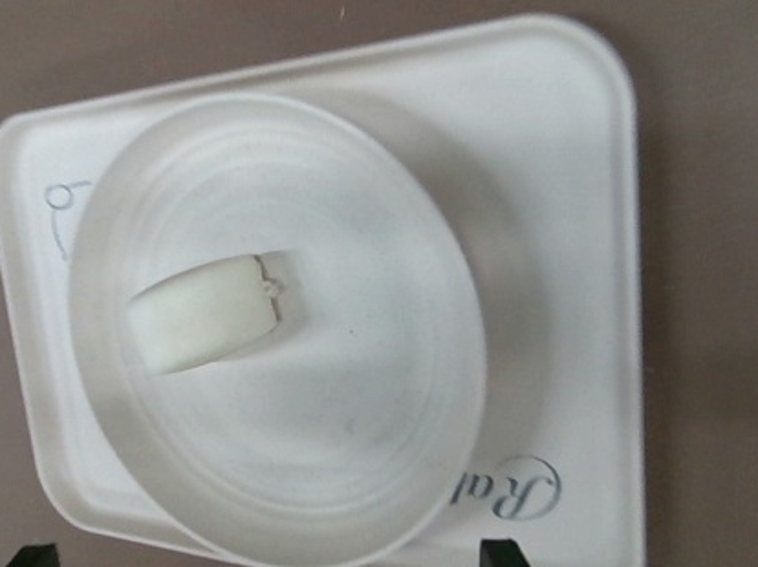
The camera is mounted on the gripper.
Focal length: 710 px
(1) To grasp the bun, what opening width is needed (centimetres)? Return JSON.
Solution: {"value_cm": 3.9}
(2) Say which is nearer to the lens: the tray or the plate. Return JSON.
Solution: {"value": "tray"}
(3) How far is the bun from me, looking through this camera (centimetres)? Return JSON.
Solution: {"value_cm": 29.3}
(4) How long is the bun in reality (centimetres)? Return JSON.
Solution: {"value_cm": 6.3}
